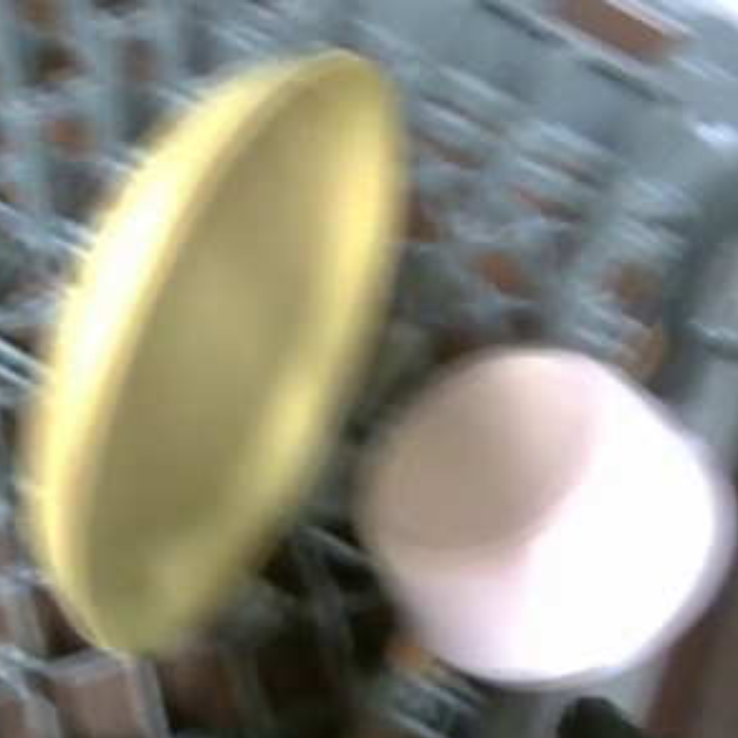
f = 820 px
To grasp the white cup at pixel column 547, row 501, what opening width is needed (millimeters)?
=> Somewhere near 113 mm.
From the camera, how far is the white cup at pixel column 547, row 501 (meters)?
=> Maybe 0.247 m.
